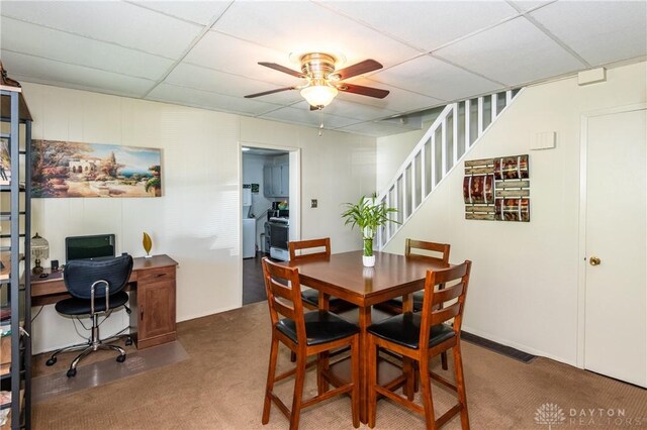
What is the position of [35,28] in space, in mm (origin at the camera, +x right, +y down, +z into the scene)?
(-1682, -1091, 2039)

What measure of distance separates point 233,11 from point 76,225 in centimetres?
255

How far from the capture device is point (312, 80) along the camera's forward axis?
7.98 feet

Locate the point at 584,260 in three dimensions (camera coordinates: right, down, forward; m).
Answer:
(2.11, 0.37, 2.82)

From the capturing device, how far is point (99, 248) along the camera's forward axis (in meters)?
3.25

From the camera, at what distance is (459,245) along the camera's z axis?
3.67m

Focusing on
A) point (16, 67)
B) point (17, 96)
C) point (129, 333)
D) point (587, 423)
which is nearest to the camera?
point (17, 96)

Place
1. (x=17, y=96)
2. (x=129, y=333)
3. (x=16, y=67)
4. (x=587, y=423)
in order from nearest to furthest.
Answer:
(x=17, y=96) < (x=587, y=423) < (x=16, y=67) < (x=129, y=333)

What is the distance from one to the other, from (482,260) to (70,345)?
401 cm

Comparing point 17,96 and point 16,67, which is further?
point 16,67

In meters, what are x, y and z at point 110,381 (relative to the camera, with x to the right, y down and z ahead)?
(-1.62, 1.27, 2.66)

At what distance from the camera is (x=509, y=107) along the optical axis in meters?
3.25

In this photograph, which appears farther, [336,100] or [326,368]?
[336,100]

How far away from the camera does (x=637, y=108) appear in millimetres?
2533

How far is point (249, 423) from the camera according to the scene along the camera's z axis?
7.09ft

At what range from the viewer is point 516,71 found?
107 inches

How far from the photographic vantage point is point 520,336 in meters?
3.22

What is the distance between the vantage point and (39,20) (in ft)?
6.38

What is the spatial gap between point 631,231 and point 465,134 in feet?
5.40

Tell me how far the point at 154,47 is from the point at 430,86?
2215 mm

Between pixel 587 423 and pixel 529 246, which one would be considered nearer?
pixel 587 423

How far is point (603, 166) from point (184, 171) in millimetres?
3867

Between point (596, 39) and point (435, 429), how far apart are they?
2518mm
